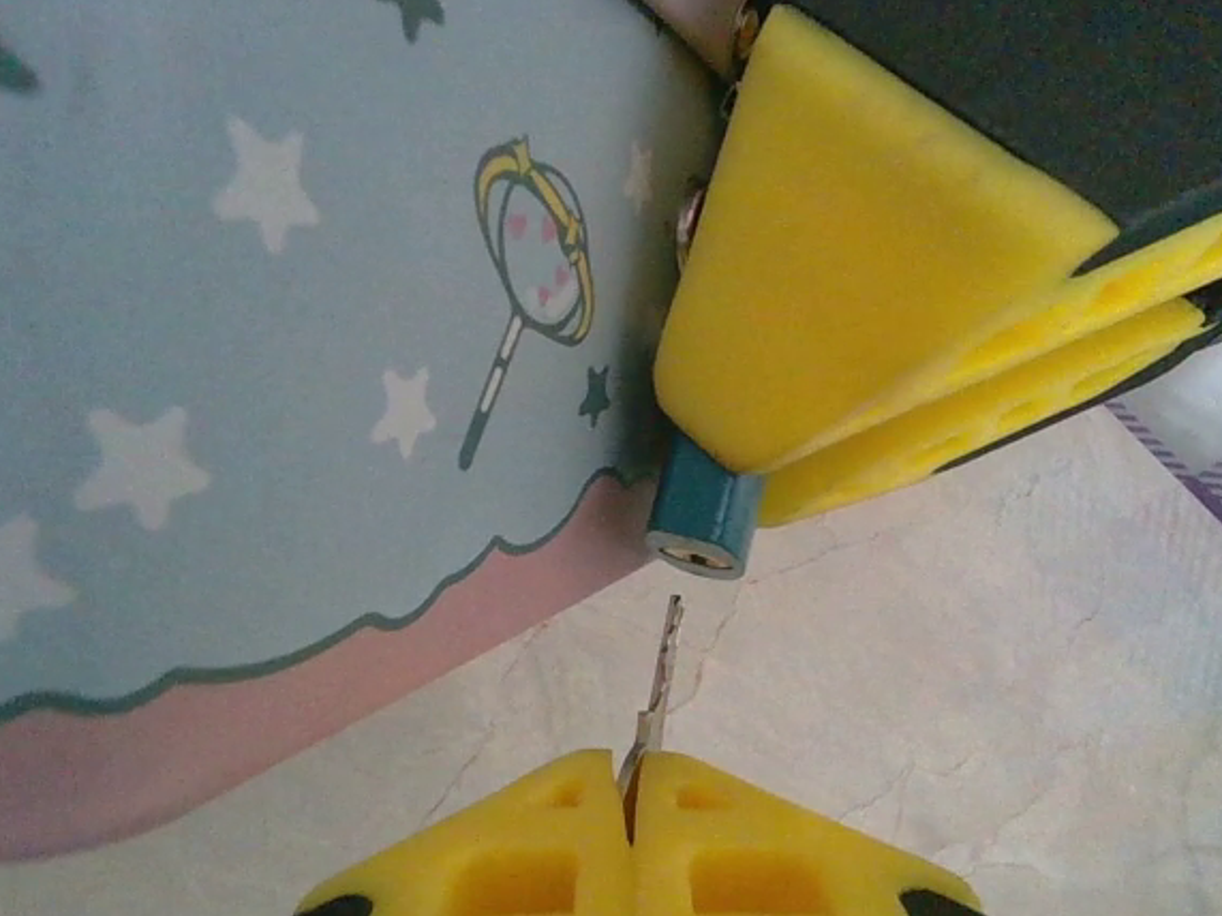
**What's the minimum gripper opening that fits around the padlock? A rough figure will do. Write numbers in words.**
One centimetre.

